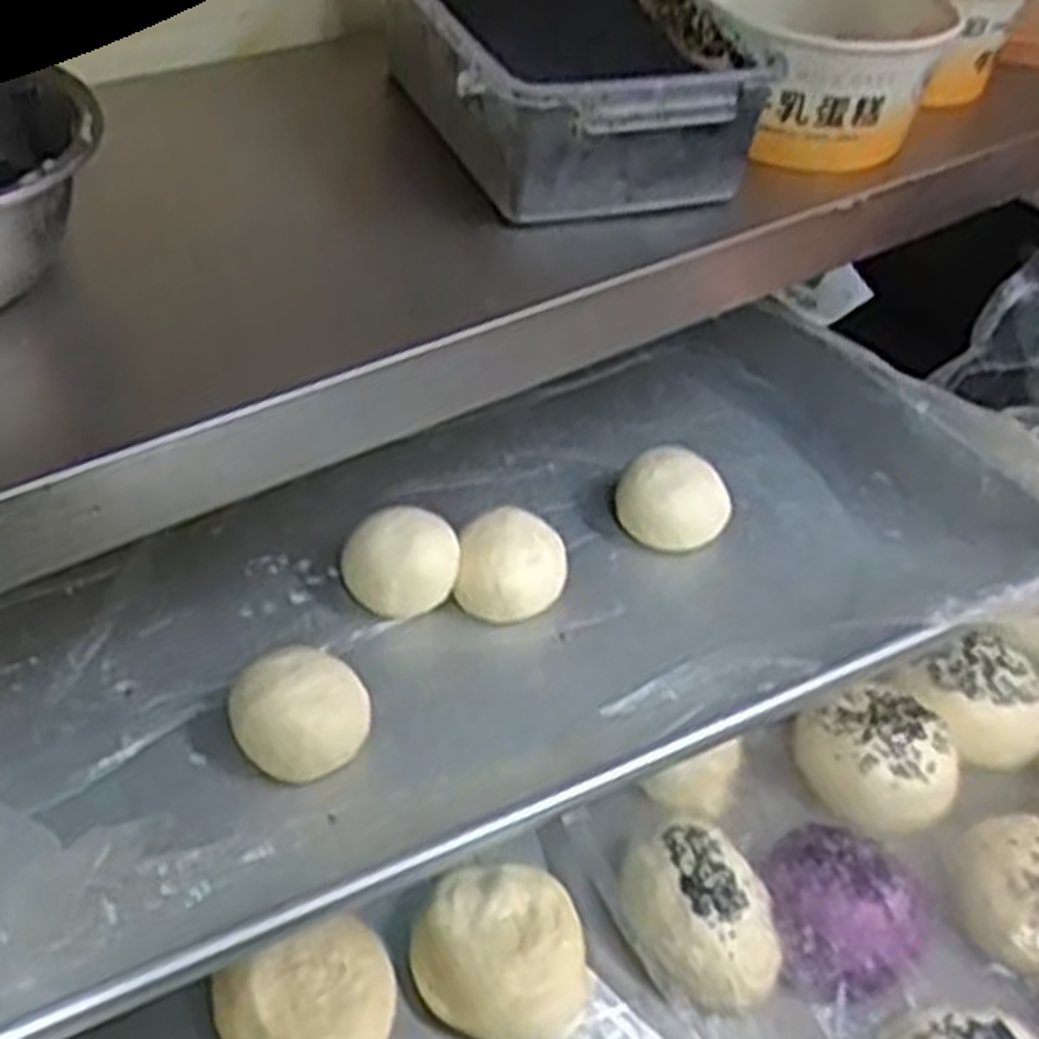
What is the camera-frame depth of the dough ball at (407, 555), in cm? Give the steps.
Opposite edges: (339, 563), (459, 563)
Real size parallel to the image plane: about 5.5 cm
Size in the image = 459 - 339 = 120 px
Focal length: about 1240 px
Depth = focal length * real size / size in the image = 1240 * 5.5 / 120 = 56.8 cm
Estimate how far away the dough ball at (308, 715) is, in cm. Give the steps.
Opposite edges: (227, 715), (372, 715)
Real size parallel to the image plane: about 5.9 cm
Size in the image = 372 - 227 = 145 px
Depth = focal length * real size / size in the image = 1240 * 5.9 / 145 = 50.5 cm
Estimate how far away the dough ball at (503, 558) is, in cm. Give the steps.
Opposite edges: (510, 505), (510, 624)
Real size parallel to the image plane: about 5.6 cm
Size in the image = 624 - 505 = 119 px
Depth = focal length * real size / size in the image = 1240 * 5.6 / 119 = 58.4 cm
